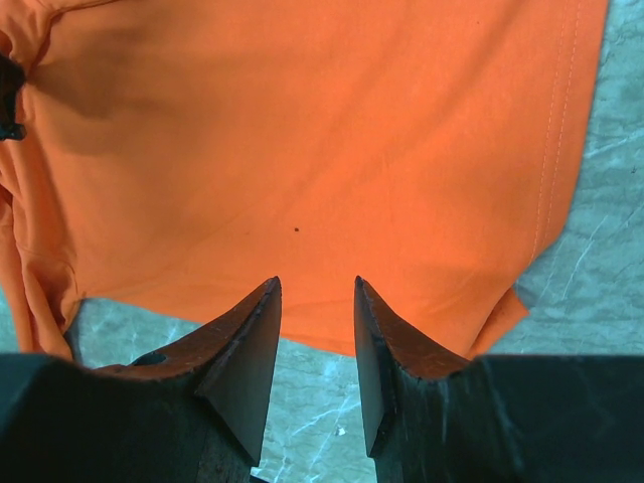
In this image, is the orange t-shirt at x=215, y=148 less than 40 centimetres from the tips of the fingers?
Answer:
yes
